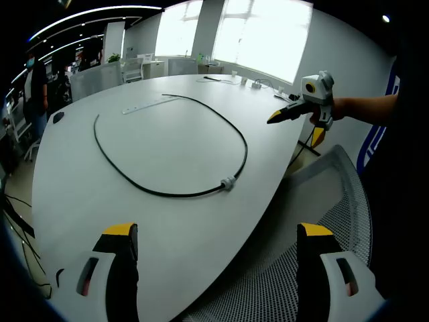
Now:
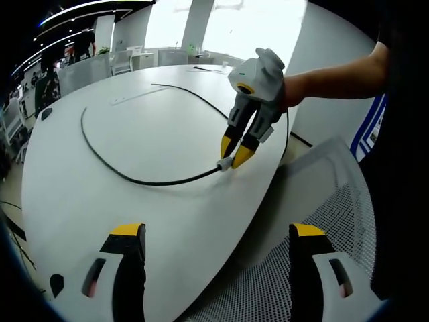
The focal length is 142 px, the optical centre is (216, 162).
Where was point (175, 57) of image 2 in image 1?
[185, 65]
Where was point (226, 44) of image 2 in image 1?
[236, 53]
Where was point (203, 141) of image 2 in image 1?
[211, 153]
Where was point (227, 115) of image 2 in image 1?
[237, 127]
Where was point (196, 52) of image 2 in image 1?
[205, 61]
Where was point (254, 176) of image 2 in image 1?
[259, 187]
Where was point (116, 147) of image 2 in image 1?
[128, 155]
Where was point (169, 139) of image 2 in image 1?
[179, 150]
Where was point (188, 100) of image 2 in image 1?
[198, 112]
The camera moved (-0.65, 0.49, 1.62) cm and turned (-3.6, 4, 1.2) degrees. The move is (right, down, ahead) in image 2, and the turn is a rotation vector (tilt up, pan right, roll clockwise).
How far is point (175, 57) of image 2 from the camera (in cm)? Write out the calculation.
In image 1: (185, 65)
Lens distortion: too large to triangulate
Depth by eye ≈ 156.4 cm
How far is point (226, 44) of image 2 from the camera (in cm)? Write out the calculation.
In image 1: (236, 53)
Lens distortion: too large to triangulate
Depth by eye ≈ 211.5 cm
